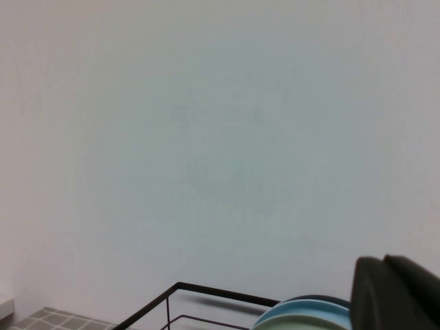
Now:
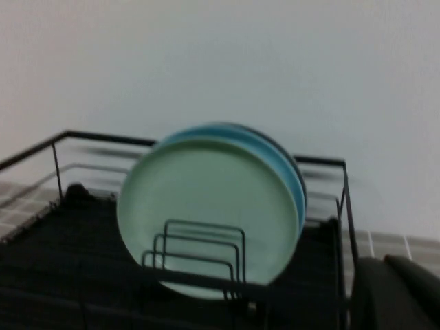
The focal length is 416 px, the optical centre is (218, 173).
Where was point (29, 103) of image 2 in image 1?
[146, 259]
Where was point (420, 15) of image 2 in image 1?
out of view
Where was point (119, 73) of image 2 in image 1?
[224, 234]
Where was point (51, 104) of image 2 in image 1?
[164, 260]
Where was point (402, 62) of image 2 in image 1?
out of view
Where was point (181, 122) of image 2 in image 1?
[278, 278]
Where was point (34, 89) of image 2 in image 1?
[152, 247]
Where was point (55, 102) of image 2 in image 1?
[168, 258]
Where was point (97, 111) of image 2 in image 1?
[203, 267]
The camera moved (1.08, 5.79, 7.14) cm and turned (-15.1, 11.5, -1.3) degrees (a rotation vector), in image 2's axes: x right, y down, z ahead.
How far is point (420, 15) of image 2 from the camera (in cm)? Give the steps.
In image 1: out of view, so can't triangulate
Depth by eye ≈ 46.2 cm
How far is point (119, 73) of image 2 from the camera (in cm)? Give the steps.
In image 1: (224, 234)
Lens distortion: small
Without the rotation = (224, 234) rotated by (15.1, -11.5, 1.3) degrees = (139, 123)
Parallax in y = 123 − 73 = 50 px
Pixels from centre = 123 − 173 = -50 px
Depth = (focal length × move down − pixels from centre × move ahead) ÷ parallax = (416 × 5.79 − (-50) × 7.14) ÷ 50 = (2408.64 − (-357)) ÷ 50 = 2765.64 ÷ 50 = 55.3 cm
